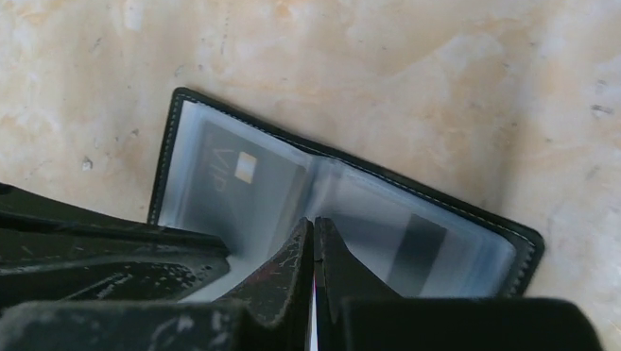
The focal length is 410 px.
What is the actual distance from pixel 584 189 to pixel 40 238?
0.17 m

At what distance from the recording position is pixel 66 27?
0.23 meters

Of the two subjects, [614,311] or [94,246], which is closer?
[614,311]

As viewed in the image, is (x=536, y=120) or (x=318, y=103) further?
(x=318, y=103)

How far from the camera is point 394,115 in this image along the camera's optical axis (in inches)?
5.65

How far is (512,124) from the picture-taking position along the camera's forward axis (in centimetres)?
12.5

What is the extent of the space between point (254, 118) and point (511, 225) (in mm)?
105

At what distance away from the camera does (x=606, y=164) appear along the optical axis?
0.11 metres

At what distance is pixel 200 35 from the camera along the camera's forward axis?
0.18 metres

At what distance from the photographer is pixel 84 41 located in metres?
0.22

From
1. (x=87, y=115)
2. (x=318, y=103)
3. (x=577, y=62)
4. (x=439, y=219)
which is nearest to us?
(x=577, y=62)

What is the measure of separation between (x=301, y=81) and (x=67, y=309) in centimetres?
13.6

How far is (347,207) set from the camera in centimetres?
15.2

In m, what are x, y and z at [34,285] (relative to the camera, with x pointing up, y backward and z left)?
(-0.034, -0.130, 0.086)

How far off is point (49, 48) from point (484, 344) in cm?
27.5

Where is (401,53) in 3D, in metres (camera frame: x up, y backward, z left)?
(0.043, -0.140, -0.032)

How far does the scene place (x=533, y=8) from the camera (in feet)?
0.39

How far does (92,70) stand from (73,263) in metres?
0.13

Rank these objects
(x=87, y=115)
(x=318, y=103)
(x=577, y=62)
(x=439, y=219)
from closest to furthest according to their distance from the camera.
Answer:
1. (x=577, y=62)
2. (x=439, y=219)
3. (x=318, y=103)
4. (x=87, y=115)

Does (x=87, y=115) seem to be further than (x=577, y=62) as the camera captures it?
Yes

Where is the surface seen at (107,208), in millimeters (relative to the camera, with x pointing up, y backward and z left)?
(-17, -224, 109)

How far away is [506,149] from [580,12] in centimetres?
4.4

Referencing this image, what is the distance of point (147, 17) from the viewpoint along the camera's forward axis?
0.20 meters
